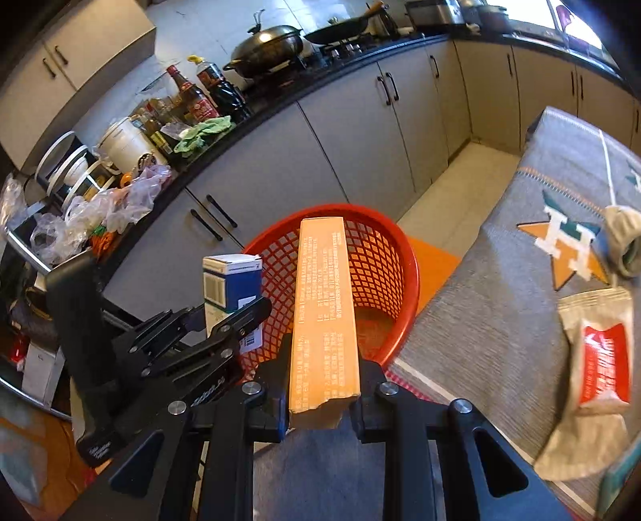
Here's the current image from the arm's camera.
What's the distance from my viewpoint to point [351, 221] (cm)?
Approx. 24.3 centimeters
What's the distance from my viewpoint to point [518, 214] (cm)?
Approx. 15.1 centimeters
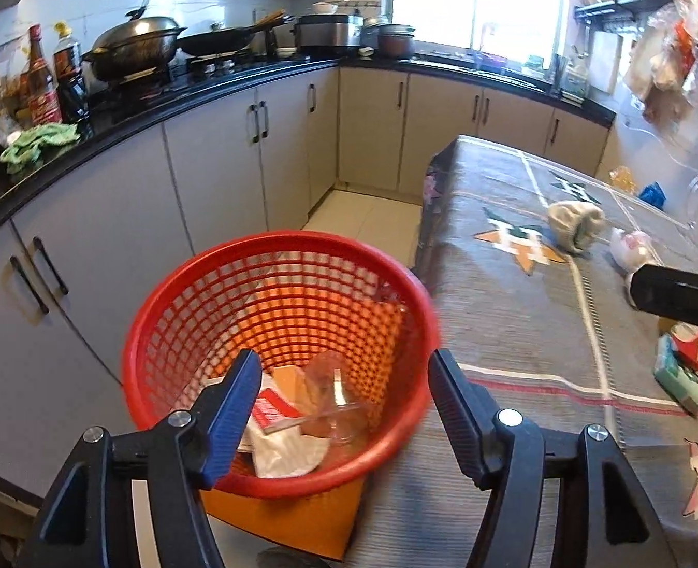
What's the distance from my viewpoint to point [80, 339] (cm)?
Approx. 45.7 centimeters
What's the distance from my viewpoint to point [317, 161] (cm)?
Approx. 144.3 centimeters
